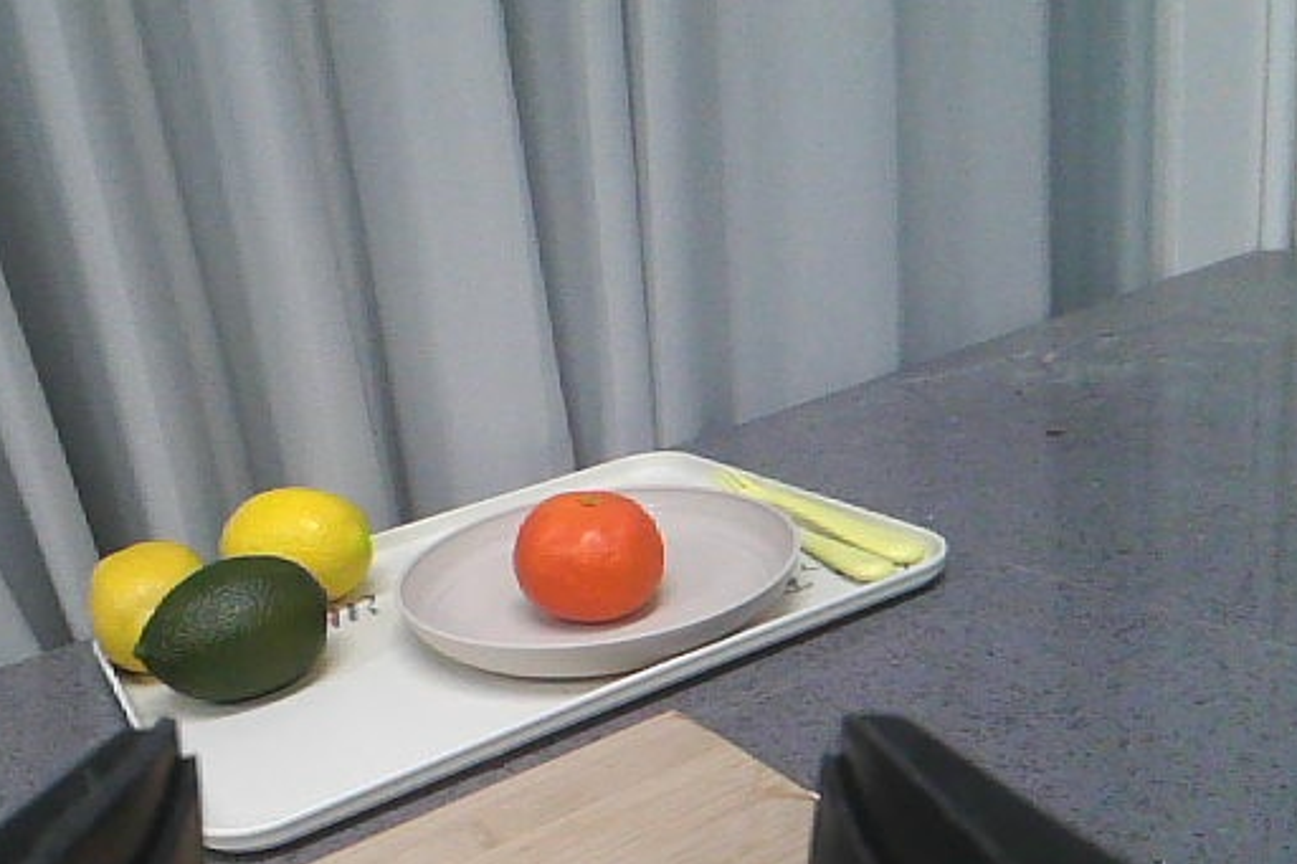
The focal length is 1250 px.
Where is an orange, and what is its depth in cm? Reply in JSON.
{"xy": [586, 558], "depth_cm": 56.1}
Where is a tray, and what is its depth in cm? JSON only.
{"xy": [388, 718], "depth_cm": 53.7}
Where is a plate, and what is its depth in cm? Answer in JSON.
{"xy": [733, 546], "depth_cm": 63.9}
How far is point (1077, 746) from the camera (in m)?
0.445
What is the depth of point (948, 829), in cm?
8.9
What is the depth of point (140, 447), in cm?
68.3
